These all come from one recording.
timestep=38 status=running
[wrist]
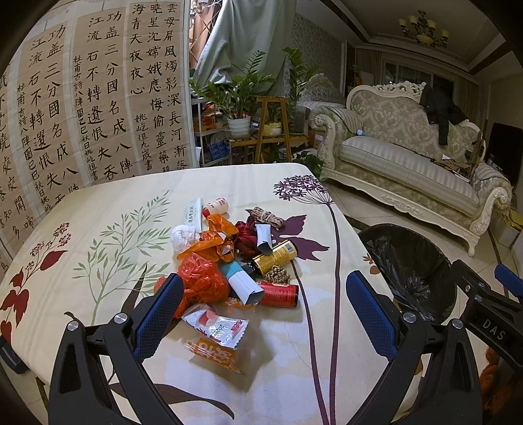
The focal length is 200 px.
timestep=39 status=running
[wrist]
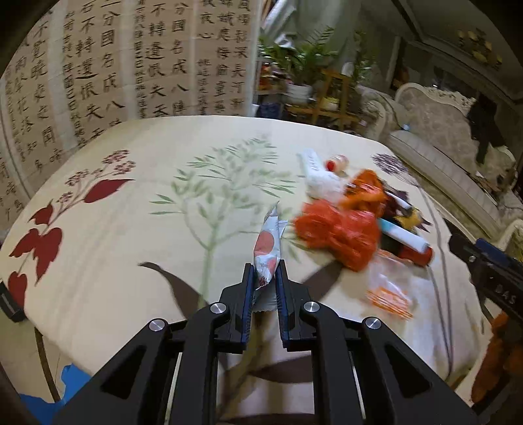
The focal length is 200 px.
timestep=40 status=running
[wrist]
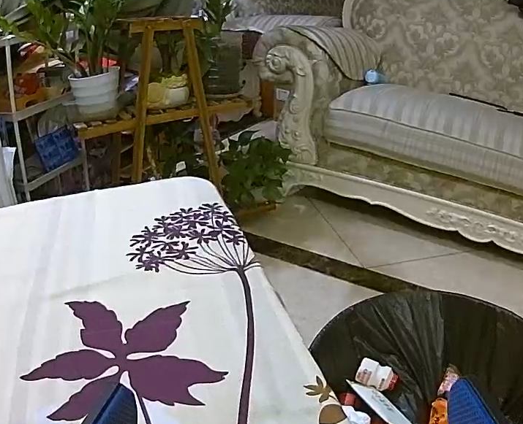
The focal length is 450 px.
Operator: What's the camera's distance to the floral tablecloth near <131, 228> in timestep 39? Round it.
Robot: 18 cm
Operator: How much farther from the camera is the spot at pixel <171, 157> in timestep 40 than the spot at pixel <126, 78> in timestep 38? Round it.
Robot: 90 cm
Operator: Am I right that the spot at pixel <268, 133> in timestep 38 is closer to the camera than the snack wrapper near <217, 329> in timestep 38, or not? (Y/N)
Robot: N
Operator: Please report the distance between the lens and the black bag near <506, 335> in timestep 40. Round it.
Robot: 42 cm
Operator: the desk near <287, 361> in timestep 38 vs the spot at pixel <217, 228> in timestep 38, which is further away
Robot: the spot at pixel <217, 228> in timestep 38
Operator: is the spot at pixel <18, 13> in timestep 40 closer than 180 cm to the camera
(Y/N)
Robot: Y
